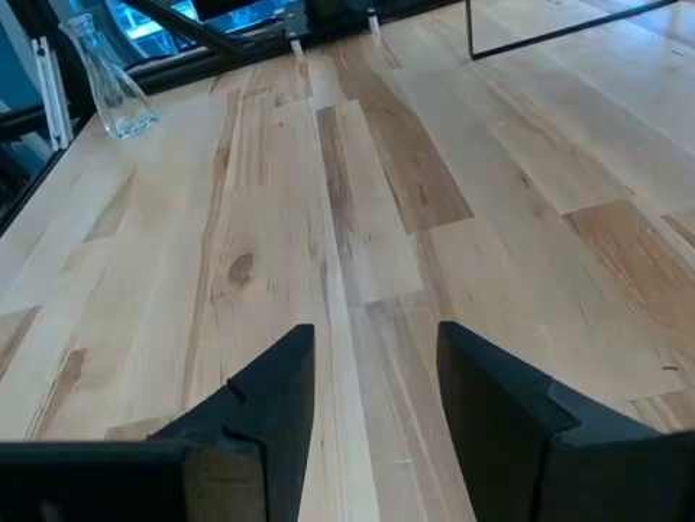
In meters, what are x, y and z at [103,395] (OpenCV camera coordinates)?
(-0.136, 0.075, 0.256)

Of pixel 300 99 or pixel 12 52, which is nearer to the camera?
pixel 300 99

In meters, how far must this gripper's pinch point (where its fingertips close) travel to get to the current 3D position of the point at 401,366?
0.123

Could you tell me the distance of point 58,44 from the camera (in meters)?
0.613

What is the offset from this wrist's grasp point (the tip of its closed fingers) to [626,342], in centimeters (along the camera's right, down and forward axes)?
(11.5, 1.7, 9.9)

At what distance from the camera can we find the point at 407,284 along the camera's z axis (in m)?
0.267

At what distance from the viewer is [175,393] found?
24.6 cm

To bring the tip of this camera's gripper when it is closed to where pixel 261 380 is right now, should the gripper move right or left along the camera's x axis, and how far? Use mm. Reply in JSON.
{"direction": "left", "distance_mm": 21}

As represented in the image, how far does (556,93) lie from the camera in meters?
0.388

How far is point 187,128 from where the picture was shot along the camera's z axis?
1.745ft

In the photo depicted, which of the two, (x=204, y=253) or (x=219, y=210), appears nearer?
(x=204, y=253)

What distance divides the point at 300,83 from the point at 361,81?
3.26 inches

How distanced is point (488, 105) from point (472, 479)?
37.2cm

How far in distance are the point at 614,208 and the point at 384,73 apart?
31.5 centimetres

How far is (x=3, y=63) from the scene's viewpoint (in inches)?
64.91

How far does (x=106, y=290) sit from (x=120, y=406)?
0.371 ft

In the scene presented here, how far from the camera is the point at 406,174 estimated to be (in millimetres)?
351

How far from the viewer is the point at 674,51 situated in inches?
15.55

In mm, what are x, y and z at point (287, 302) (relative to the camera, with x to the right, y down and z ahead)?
(-36, 24, 278)

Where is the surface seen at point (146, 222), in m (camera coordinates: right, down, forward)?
(-0.169, -0.032, 0.391)

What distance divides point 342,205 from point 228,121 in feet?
0.809

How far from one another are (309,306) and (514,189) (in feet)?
0.503

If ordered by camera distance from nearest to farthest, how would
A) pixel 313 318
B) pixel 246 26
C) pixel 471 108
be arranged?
pixel 313 318 → pixel 471 108 → pixel 246 26

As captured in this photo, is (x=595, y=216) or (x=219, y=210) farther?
(x=219, y=210)

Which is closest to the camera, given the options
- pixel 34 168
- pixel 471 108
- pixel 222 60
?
pixel 471 108

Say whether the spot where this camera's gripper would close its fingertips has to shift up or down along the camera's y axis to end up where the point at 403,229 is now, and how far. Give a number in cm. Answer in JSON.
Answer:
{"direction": "up", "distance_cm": 3.9}

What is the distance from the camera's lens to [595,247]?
25.4cm
